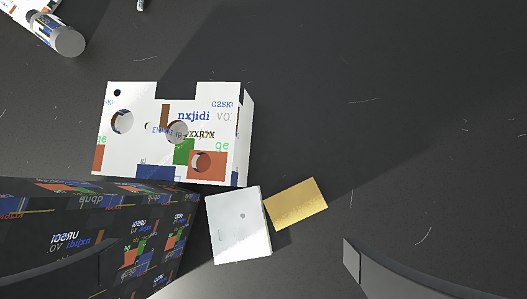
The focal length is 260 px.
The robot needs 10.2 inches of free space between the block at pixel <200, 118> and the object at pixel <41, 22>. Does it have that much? No
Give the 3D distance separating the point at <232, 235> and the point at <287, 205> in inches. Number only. 3.9
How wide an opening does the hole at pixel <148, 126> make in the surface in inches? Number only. 0.4
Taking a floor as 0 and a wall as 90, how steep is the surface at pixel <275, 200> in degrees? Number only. 0
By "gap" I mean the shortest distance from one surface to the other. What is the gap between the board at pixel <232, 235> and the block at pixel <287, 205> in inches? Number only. 0.4
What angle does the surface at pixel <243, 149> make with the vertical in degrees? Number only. 0
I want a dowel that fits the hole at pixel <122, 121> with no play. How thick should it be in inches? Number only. 1.3
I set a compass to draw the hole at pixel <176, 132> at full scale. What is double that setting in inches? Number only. 1.2
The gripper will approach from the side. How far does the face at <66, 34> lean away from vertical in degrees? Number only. 1
